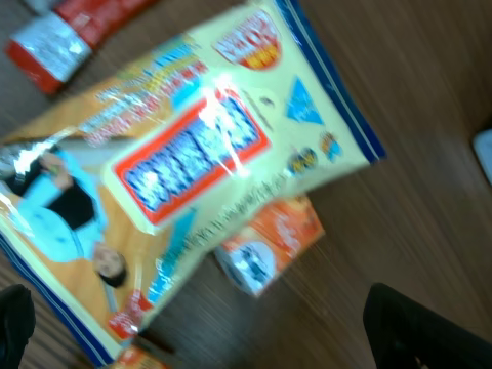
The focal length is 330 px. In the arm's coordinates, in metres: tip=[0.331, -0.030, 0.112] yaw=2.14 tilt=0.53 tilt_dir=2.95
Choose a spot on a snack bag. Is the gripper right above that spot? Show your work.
Snack bag: pixel (109, 194)
Spot straight below the gripper: (130, 232)
Gap right in the picture ≈ -0.011 m
Gap up in the picture ≈ 0.021 m
Picture right, in the arm's axes = (cos(yaw), sin(yaw)) = (cos(2.14), sin(2.14)) = (-0.539, 0.842)
Picture up, in the arm's axes = (-sin(yaw), cos(yaw)) = (-0.842, -0.539)
Move = gap right × picture right + gap up × picture up = -0.011 × (-0.539, 0.842) + 0.021 × (-0.842, -0.539) = (-0.012, -0.021) m
Target = tip + move = (0.331, -0.030) + (-0.012, -0.021) = (0.319, -0.051) m
Length of the move = √((-0.012)² + (-0.021)²) = 0.024 m
Lined up (within 0.02 m)? 0.024 ≥ 0.02, so no
